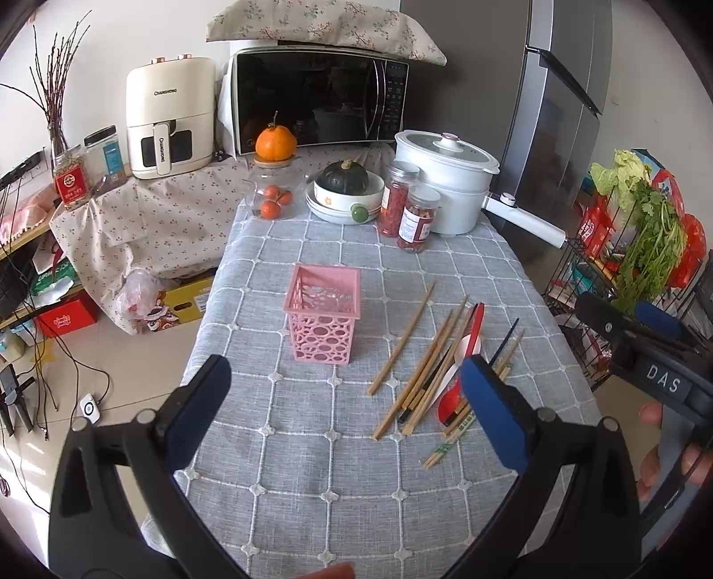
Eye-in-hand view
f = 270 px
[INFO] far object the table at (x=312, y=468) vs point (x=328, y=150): Point (x=328, y=150).
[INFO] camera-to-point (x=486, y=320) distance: 15.8 inches.
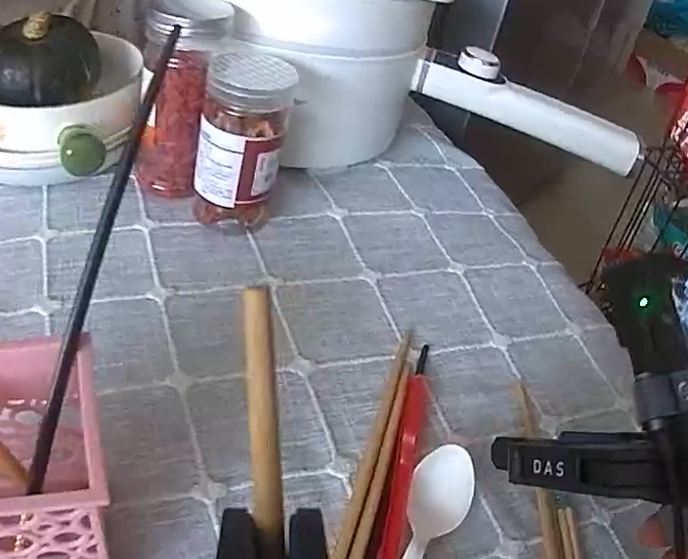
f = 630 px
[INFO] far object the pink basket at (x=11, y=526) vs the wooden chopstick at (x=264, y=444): The pink basket.
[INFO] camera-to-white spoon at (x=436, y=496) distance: 12.4 inches.
